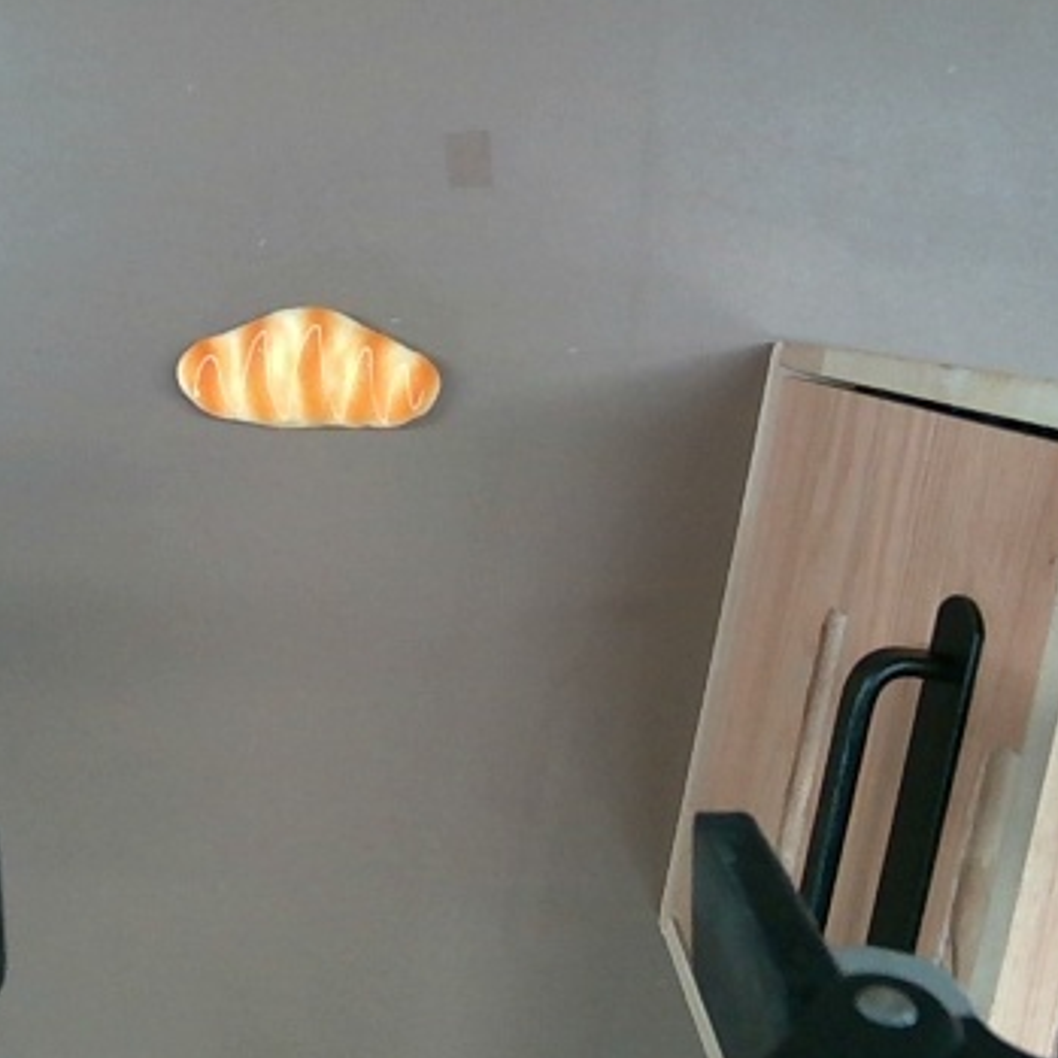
Looking through the camera, the striped orange bread roll is about 601 mm away.
A gripper closing on the striped orange bread roll needs an opening of about 63 mm.
The longest measurement of the striped orange bread roll is around 135 mm.
